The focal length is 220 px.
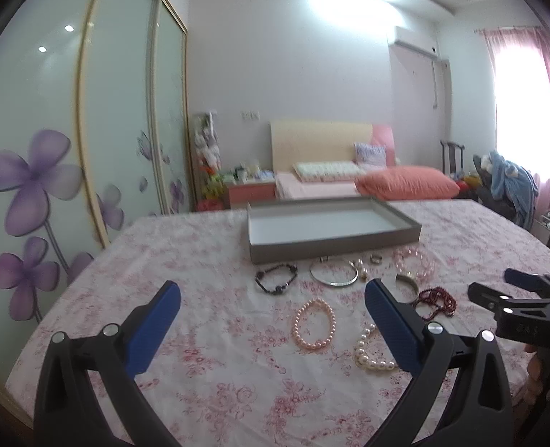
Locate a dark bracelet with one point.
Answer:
(276, 279)

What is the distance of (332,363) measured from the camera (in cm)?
17.3

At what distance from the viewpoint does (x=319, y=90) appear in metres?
2.04

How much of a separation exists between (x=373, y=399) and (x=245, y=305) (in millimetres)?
179

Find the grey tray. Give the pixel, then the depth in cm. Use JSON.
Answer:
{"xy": [332, 247], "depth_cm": 34.0}

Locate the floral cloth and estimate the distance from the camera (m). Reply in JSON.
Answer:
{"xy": [217, 346], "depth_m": 0.195}

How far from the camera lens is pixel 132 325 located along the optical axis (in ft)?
0.22

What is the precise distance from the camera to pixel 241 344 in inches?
7.85

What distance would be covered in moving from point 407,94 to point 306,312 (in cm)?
304.7

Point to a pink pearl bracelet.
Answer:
(313, 326)

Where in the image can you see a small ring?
(375, 259)

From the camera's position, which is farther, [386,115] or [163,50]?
[386,115]

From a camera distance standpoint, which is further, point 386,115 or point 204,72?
point 386,115

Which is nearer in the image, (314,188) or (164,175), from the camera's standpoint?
(164,175)

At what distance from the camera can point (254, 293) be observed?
27.4 cm

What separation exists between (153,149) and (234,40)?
1.54m

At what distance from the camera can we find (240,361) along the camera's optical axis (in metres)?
0.18

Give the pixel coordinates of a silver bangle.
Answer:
(333, 274)

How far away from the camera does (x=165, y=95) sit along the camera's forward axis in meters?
1.41

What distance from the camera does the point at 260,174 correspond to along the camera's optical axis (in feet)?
7.11

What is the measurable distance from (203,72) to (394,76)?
2253mm

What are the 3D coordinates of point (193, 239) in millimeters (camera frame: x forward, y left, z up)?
(418, 161, -32)

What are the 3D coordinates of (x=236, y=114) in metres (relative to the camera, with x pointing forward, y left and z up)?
(2.072, 0.398, 1.121)
